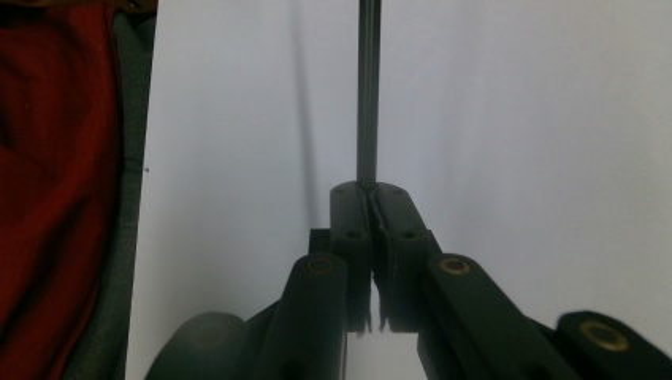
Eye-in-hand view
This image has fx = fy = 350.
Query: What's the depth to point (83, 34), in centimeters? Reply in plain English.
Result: The distance between the lens and point (83, 34) is 26.7 centimeters.
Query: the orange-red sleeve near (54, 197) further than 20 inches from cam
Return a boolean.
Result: false
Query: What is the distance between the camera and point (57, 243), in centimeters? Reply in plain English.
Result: The camera is separated from point (57, 243) by 20.9 centimeters.
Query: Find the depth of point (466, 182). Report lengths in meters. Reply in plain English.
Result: From where the picture was taken, point (466, 182) is about 0.175 meters away.
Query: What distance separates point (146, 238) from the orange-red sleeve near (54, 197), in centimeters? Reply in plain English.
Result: The distance from point (146, 238) to the orange-red sleeve near (54, 197) is 8.6 centimeters.
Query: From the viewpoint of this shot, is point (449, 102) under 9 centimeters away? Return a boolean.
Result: false
